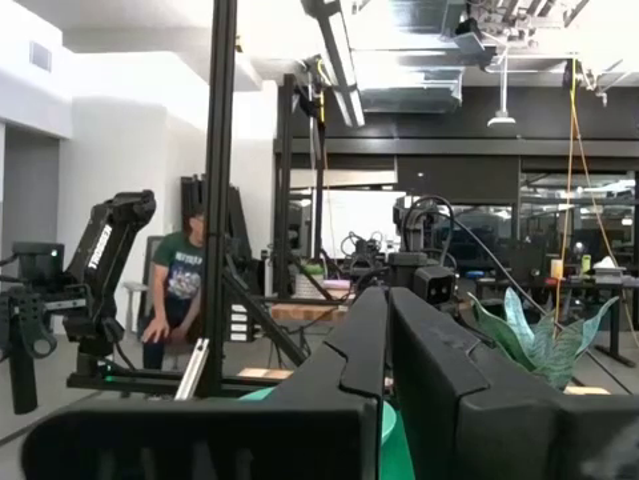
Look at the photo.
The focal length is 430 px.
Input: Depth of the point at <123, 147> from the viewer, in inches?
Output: 168.8 in
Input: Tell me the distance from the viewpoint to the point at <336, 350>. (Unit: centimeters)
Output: 7.2 cm
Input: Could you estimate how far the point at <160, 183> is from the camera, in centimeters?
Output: 422.2 cm
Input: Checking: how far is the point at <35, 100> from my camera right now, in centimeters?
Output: 409.3 cm
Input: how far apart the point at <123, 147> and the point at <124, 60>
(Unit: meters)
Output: 0.841 m
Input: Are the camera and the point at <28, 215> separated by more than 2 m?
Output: yes
